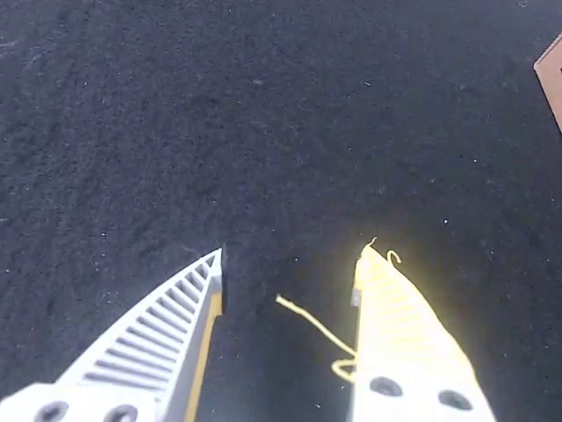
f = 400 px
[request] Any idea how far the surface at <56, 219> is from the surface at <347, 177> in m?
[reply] 0.144m.
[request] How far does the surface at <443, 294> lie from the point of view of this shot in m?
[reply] 0.188m.
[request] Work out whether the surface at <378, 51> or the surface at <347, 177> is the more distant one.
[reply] The surface at <378, 51>.
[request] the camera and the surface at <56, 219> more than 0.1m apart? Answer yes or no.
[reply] Yes.
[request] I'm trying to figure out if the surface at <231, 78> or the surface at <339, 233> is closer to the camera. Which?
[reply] The surface at <339, 233>.
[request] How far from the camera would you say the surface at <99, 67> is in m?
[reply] 0.233m.
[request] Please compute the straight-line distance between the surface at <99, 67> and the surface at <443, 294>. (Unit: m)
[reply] 0.223m.
